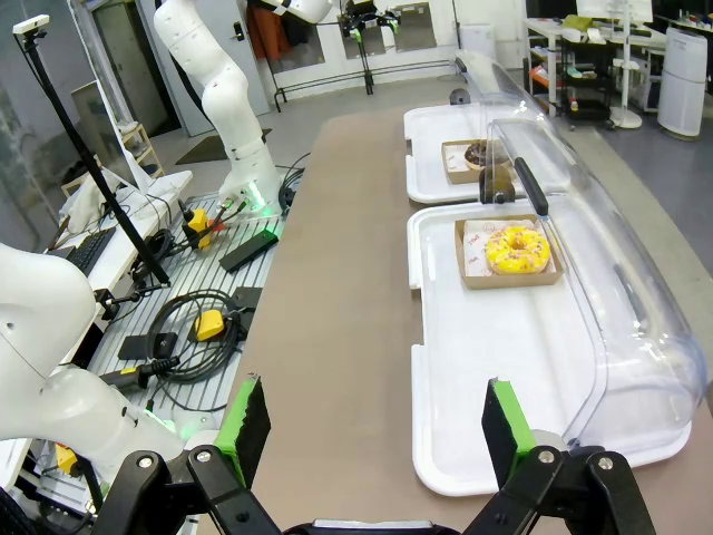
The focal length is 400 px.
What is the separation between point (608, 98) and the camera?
2522 mm

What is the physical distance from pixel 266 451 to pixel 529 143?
0.49 m

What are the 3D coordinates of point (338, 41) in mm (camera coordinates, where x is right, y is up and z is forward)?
(-205, 2512, 3796)

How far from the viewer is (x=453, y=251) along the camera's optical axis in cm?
60.3

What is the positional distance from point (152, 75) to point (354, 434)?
544.5 centimetres

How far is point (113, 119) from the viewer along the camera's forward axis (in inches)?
33.11

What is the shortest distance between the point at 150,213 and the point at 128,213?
10.2cm

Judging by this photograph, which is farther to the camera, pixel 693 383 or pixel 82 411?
pixel 82 411

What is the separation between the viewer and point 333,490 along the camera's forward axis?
0.38 meters

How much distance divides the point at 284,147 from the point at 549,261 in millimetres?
3014

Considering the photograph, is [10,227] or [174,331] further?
[10,227]

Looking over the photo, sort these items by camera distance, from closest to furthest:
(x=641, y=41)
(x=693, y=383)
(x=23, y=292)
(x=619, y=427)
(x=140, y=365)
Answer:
(x=693, y=383) < (x=619, y=427) < (x=23, y=292) < (x=140, y=365) < (x=641, y=41)

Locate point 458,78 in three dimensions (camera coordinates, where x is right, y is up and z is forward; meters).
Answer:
(1.056, 2.076, 3.774)

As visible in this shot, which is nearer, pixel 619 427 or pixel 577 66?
pixel 619 427

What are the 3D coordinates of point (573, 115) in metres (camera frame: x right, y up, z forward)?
(1.687, 1.266, 2.662)

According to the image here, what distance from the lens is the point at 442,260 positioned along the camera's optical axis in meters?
0.59

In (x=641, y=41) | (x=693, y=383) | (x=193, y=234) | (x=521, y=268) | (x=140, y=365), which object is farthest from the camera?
(x=641, y=41)

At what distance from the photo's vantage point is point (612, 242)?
1.021ft

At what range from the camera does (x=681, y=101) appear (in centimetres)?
214.3

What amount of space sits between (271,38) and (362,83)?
44.63 inches

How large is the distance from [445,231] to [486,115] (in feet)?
0.65

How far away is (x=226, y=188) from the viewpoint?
42.63 inches

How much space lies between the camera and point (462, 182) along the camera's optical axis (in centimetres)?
72.3
